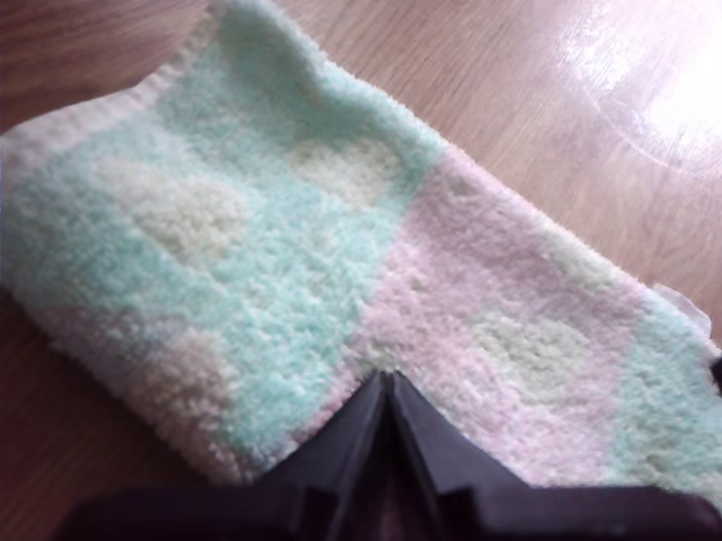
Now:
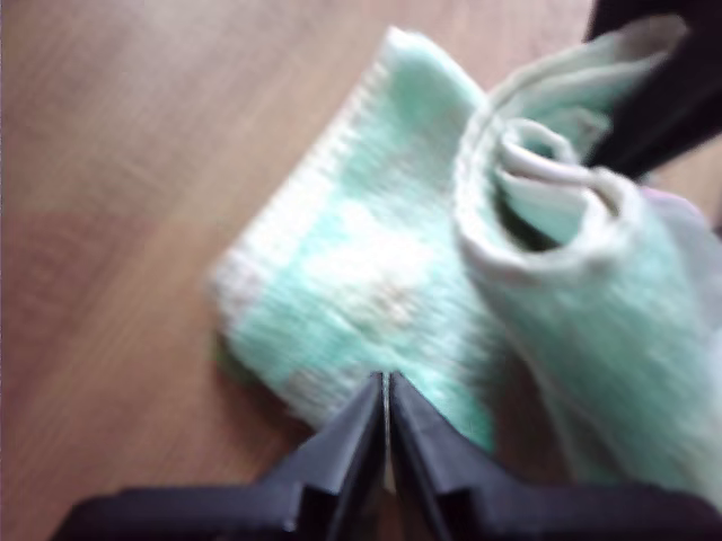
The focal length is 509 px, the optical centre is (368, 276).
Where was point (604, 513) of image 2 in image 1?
on the gripper
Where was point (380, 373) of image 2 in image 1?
moved
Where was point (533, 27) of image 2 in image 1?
[648, 200]
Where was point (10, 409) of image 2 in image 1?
out of view
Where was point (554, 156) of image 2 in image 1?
moved
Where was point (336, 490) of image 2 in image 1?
on the gripper
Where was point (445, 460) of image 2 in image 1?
on the gripper
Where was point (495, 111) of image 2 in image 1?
moved
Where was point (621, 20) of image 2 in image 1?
out of view
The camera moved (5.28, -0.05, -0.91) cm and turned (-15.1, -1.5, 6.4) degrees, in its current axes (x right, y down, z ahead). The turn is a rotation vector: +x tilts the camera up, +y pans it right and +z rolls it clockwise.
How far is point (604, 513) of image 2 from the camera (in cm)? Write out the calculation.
Match in image 1: it moves with the camera, so can't triangulate
Estimated depth ≈ 5.3 cm
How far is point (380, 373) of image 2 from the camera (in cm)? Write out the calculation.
Match in image 1: it moved, so can't triangulate
Estimated depth ≈ 12.9 cm
